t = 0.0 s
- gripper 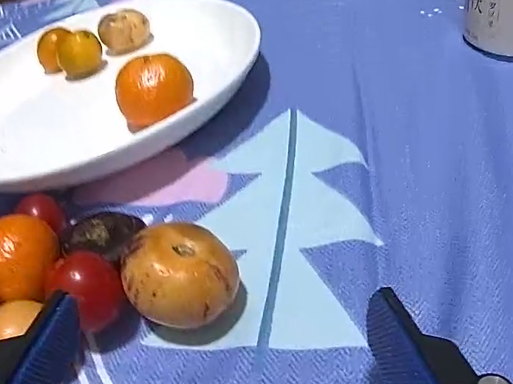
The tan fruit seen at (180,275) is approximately 4.3 cm in width.
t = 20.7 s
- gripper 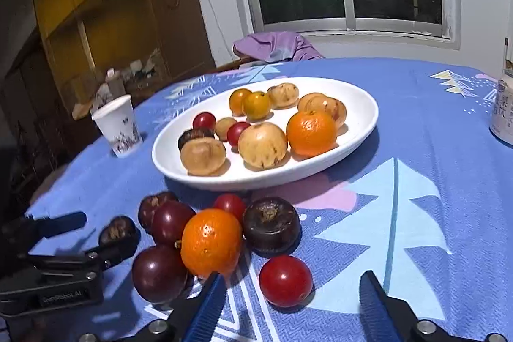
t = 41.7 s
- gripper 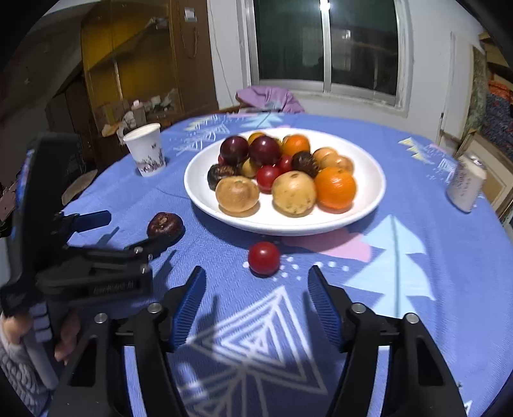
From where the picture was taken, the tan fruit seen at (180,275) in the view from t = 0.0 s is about 15.8 cm away.
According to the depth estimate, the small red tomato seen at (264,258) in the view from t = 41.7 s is 15.1 cm from the camera.
